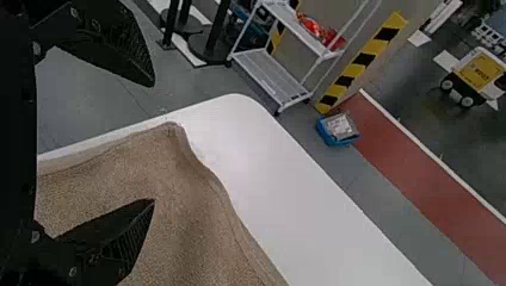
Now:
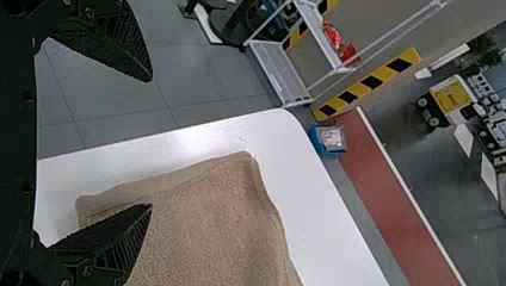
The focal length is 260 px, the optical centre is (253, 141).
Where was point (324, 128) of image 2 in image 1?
[328, 118]
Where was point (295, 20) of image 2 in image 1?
[272, 23]
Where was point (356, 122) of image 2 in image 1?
[363, 105]
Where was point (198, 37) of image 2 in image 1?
[182, 65]
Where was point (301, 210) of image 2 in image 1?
[272, 193]
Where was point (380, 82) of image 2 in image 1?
[372, 57]
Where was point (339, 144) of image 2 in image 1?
[349, 130]
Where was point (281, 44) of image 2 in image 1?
[264, 49]
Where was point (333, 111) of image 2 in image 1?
[335, 99]
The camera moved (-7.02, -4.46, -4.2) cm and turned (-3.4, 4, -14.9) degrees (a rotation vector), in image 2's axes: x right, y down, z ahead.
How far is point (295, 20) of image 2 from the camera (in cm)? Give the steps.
Match in image 1: (272, 23)
Lens distortion: small
Corrected for the turn = (272, 23) rotated by (3.4, -4, 14.9) degrees = (287, 12)
Disparity in x = 287 - 295 = -8 px, too small to triangulate
Estimated depth ≈ 203.1 cm
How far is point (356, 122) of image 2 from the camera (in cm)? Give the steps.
Match in image 1: (363, 105)
Lens distortion: small
Corrected for the turn = (363, 105) rotated by (3.4, -4, 14.9) degrees = (350, 117)
Disparity in x = 350 - 356 = -6 px, too small to triangulate
Estimated depth ≈ 252.2 cm
